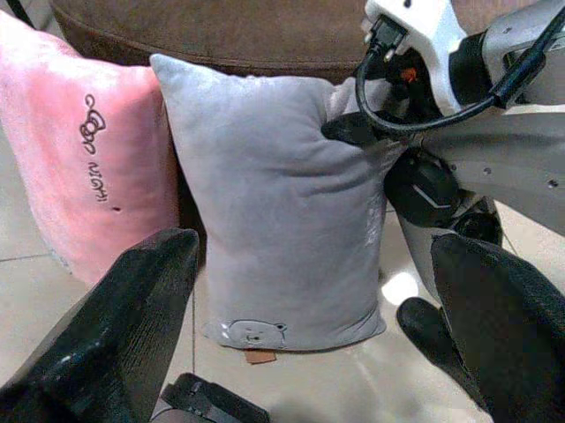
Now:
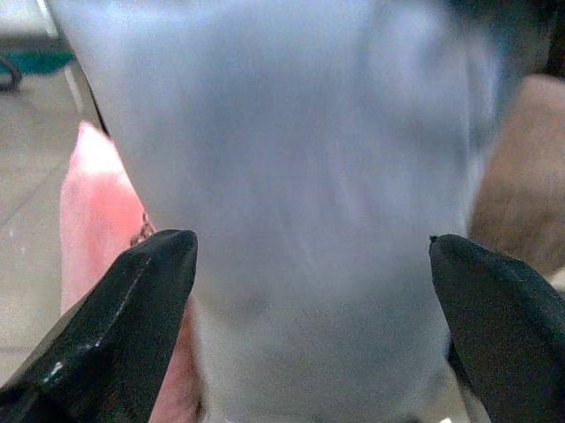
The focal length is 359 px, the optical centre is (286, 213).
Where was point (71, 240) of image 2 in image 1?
[23, 132]
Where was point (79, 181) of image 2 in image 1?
[15, 69]
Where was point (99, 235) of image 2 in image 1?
[50, 121]
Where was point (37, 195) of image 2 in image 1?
out of view
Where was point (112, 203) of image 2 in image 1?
[56, 86]
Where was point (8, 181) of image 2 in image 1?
out of view
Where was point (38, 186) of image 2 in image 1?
out of view
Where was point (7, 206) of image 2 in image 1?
out of view
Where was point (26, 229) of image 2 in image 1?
out of view
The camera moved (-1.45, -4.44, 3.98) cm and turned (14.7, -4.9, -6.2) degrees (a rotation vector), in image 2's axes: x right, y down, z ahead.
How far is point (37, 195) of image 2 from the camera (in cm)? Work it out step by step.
Match in image 1: out of view, so can't triangulate
Estimated depth ≈ 88.3 cm
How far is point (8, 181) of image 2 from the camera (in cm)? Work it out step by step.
Match in image 1: out of view, so can't triangulate
Estimated depth ≈ 91.4 cm
